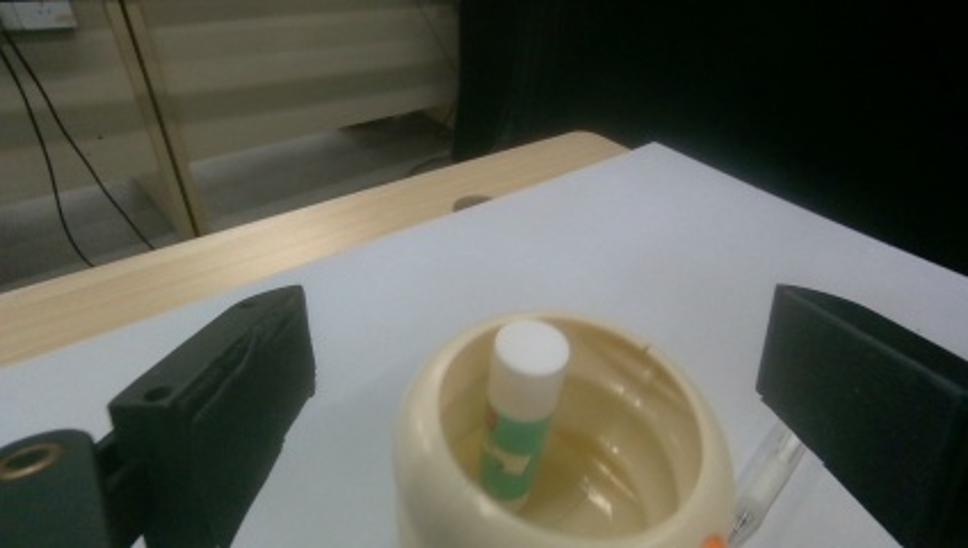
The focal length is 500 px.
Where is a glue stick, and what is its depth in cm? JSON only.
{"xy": [528, 359], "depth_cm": 16.2}
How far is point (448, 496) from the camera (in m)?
0.128
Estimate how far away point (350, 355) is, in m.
0.281
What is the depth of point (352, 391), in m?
0.262
